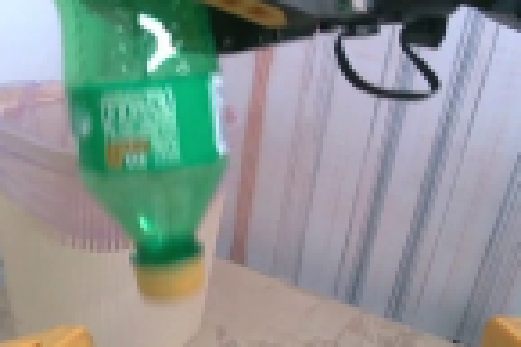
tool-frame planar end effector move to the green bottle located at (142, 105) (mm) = 51 left, 14 up
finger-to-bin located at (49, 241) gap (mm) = 436
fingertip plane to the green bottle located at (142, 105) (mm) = 96
